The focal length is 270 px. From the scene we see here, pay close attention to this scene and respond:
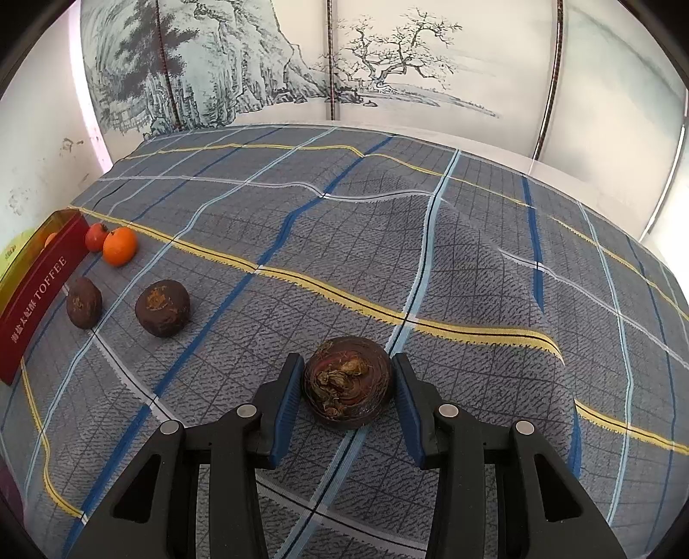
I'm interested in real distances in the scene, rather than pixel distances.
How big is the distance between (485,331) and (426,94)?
0.55 metres

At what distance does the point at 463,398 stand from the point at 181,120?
3.038 ft

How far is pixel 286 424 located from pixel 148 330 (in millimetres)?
113

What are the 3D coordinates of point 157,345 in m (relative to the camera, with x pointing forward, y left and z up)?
(0.133, 0.117, -0.034)

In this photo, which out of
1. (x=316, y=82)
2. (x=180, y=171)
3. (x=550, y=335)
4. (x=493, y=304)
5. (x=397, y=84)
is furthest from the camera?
(x=316, y=82)

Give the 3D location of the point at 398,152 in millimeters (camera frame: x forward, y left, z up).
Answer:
(311, -69, 183)

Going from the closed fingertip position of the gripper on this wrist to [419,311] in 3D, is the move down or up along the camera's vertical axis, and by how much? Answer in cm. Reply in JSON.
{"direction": "up", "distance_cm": 2.5}

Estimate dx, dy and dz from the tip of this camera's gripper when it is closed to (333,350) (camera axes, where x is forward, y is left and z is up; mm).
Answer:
(-18, 6, 11)

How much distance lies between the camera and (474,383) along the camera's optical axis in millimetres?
114

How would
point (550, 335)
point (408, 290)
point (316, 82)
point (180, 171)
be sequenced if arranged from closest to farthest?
point (550, 335)
point (408, 290)
point (180, 171)
point (316, 82)

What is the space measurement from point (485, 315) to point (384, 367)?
66mm

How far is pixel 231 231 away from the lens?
20.1 centimetres

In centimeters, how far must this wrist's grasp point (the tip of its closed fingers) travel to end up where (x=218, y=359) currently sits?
7.0

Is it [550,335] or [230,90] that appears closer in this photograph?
[550,335]

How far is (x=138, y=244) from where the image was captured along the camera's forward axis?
0.662 feet

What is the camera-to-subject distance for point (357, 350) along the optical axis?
0.11 m

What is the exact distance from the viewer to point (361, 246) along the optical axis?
0.605ft

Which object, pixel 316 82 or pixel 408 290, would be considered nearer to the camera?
pixel 408 290

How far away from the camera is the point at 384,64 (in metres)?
0.41

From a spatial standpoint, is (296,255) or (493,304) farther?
(296,255)

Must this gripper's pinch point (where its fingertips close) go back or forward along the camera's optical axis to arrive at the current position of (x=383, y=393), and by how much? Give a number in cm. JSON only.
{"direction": "back", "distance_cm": 2.8}

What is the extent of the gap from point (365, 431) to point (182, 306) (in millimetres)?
123

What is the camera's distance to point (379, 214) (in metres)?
0.21

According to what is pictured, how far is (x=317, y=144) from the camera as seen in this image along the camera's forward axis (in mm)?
333

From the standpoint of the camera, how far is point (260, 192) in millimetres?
241

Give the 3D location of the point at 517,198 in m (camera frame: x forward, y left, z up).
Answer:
(0.247, -0.199, 0.108)

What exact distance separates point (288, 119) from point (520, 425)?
72.1 cm
